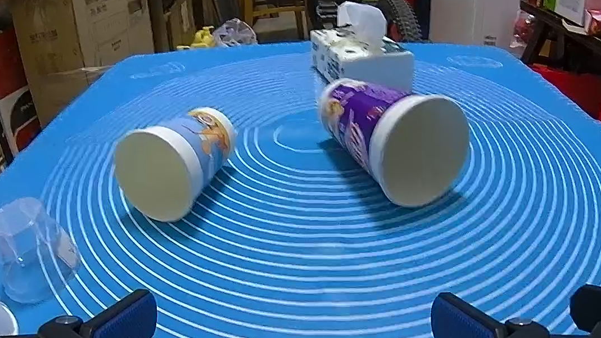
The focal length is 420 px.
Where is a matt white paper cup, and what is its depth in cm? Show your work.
Position in the image: (166, 165)
Edge pixels: (137, 129), (209, 183)
Size in the image = sqrt((209 - 137)**2 + (183 - 129)**2) = 90 px
Real size ~ 6.2 cm
Distance = focal length * real size / size in the image = 420 * 6.2 / 90 = 28.9 cm
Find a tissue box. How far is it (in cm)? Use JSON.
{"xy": [338, 53], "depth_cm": 45.1}
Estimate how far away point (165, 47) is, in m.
1.424
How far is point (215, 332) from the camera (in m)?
0.214
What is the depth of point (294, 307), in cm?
22.6
